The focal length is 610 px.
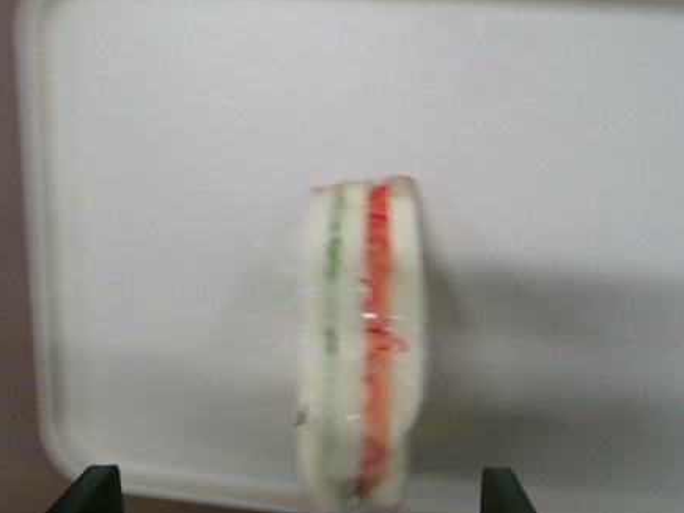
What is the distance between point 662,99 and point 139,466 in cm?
32.4

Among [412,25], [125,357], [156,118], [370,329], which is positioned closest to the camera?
[370,329]

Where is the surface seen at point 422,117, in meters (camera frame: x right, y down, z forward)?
(0.037, -0.064, 0.283)

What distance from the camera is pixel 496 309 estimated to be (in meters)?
0.295

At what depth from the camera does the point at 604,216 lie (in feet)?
0.920

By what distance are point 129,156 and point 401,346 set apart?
167 mm

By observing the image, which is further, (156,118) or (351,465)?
(156,118)

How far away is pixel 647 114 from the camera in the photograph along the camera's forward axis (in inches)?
10.62

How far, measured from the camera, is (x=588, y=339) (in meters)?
0.292

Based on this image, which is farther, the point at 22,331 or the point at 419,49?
the point at 22,331

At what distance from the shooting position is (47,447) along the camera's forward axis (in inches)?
13.61

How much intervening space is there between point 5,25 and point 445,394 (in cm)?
28.3

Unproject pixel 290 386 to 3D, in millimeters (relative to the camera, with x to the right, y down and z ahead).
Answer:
(-27, 68, 318)

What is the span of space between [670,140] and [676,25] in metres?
0.048

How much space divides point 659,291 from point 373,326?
5.60 inches

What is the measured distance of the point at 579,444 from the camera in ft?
0.995

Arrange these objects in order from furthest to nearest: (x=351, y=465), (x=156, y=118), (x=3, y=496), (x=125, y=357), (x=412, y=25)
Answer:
(x=3, y=496), (x=125, y=357), (x=156, y=118), (x=412, y=25), (x=351, y=465)

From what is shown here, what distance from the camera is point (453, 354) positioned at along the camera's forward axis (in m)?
0.303

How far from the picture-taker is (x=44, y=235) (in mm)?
320

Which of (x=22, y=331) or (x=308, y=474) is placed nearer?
(x=308, y=474)

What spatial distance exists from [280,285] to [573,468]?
0.579ft

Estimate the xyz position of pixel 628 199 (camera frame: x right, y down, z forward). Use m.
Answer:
(0.131, -0.026, 0.278)

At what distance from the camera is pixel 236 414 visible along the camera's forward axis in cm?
32.5
